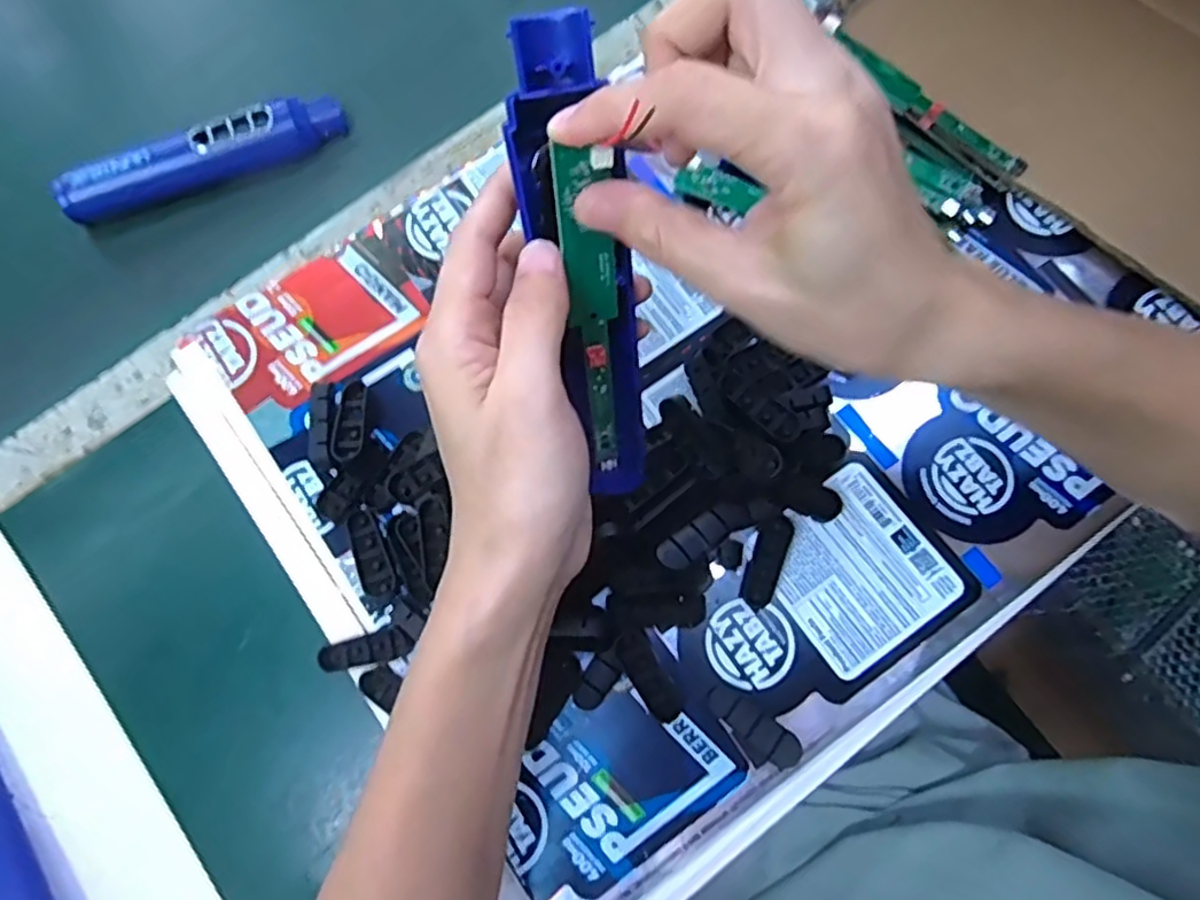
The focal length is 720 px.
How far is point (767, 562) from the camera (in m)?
0.360
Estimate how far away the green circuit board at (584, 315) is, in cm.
27.3
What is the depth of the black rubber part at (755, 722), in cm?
34.4
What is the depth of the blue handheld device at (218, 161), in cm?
44.5
